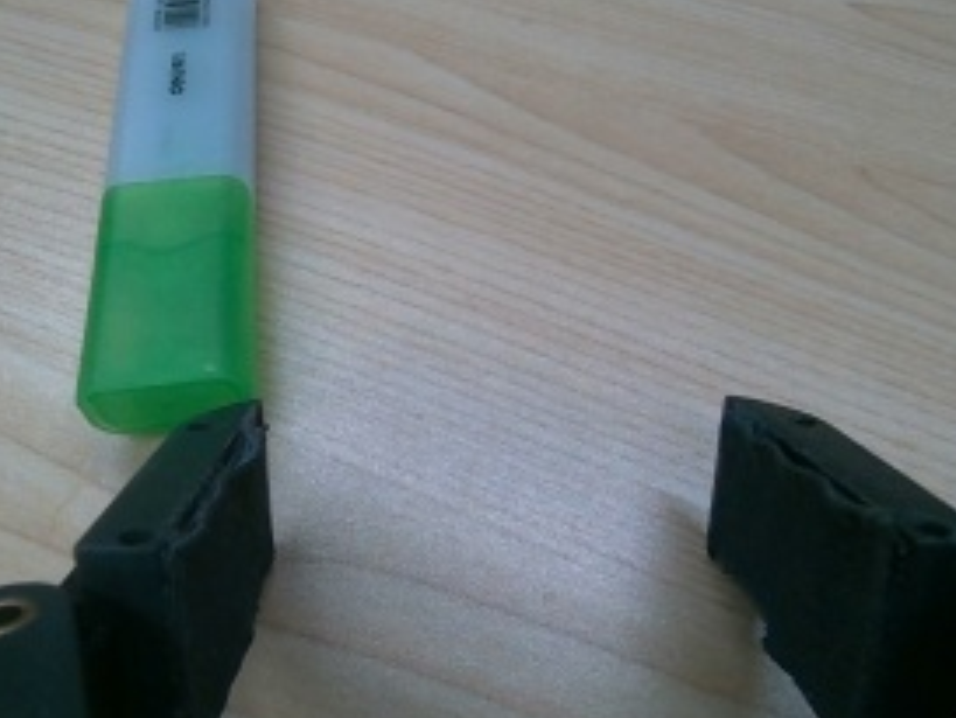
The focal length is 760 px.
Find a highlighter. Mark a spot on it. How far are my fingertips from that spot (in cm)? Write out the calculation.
Where the fingertips would meet: at (486, 439), depth ≈ 11.2 cm
Highlighter: at (173, 204), depth ≈ 12.0 cm
Ahead = object depth - fingertip depth = 12.0 - 11.2 = 0.8 cm
Right of the fingertips ≈ -4.9 cm
Down from the fingertips ≈ -3.7 cm
Straight-line distance = √(ahead² + right² + down²) = √(0.8² + (-4.9)² + (-3.7)²) = 6.2 cm
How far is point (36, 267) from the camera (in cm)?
13.4
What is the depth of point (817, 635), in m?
0.07
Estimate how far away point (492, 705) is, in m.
0.10
